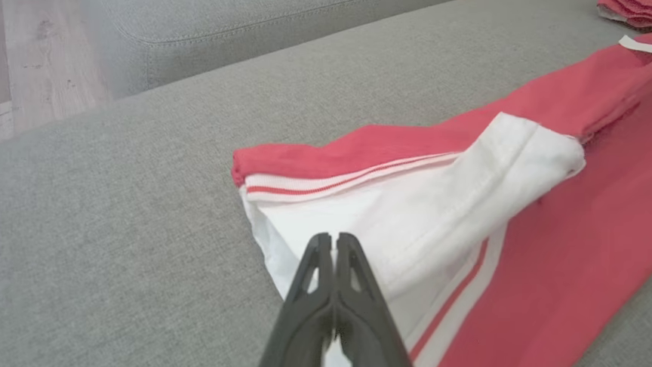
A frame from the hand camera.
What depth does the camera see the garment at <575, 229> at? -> About 20.1 cm.
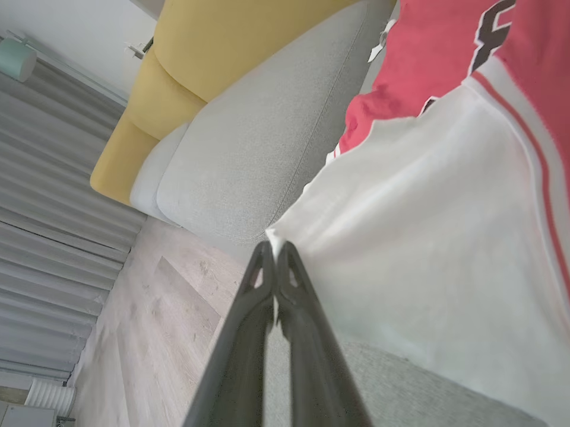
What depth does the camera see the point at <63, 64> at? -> About 258.6 cm.
